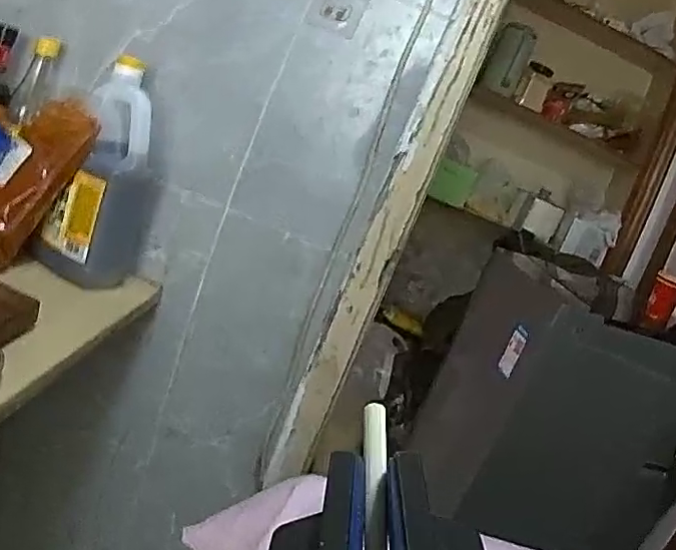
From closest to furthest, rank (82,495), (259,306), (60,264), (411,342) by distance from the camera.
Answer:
(60,264) < (259,306) < (82,495) < (411,342)

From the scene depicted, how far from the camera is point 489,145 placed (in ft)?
6.508

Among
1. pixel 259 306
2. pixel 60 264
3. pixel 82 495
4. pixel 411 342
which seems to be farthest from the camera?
pixel 411 342

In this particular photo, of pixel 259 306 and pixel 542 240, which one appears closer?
pixel 259 306

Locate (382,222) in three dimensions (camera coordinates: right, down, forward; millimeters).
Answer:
(51, -60, 713)

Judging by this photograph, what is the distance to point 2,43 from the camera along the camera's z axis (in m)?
0.642

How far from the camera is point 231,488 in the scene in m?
0.792

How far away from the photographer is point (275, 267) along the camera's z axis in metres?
0.724

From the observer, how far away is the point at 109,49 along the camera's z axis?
67.9cm

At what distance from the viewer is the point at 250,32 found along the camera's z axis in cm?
66.6

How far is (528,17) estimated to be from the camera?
73.99 inches

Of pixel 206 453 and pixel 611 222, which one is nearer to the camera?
pixel 206 453

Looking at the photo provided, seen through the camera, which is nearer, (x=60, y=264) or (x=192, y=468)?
(x=60, y=264)

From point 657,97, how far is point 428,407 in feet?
4.332

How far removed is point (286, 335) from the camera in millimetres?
742

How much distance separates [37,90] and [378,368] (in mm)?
1209

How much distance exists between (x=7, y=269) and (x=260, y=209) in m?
0.298

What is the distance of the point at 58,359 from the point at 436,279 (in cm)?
158.1

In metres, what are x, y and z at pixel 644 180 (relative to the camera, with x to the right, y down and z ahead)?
(0.993, -0.320, 1.821)

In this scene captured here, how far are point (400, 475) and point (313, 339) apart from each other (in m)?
0.636

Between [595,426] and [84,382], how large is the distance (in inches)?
36.65

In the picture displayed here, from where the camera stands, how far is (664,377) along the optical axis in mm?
1098

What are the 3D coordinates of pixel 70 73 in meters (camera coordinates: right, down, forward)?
(-0.333, -0.253, 0.688)
